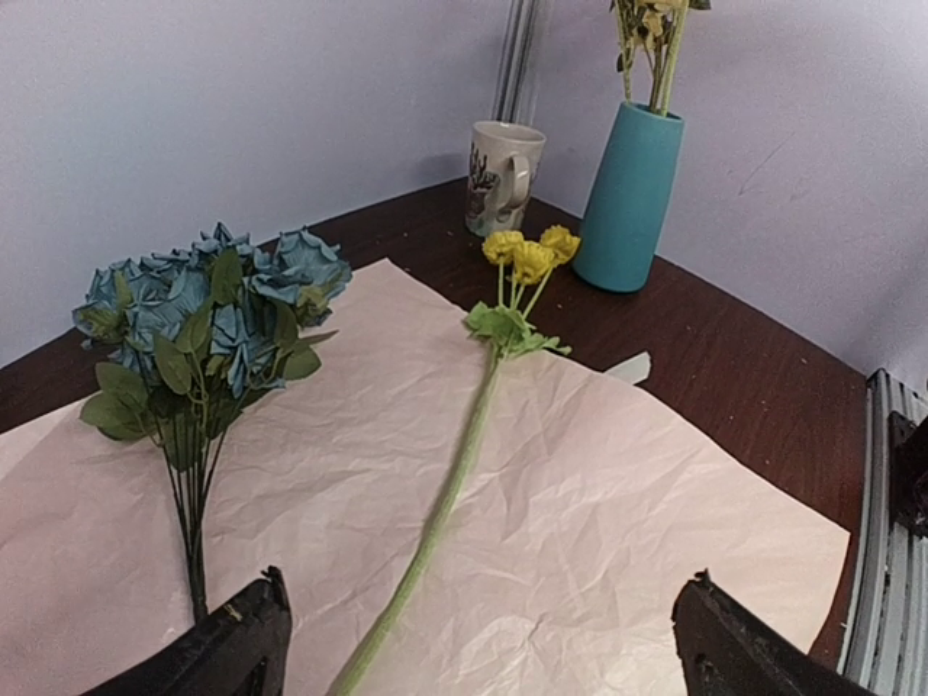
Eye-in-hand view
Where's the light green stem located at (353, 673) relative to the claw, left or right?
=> left
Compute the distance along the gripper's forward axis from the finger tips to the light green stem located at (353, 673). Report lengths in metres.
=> approx. 0.064 metres
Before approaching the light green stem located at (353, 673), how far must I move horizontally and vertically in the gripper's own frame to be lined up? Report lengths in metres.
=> 0.068 metres to the left and 0.154 metres down
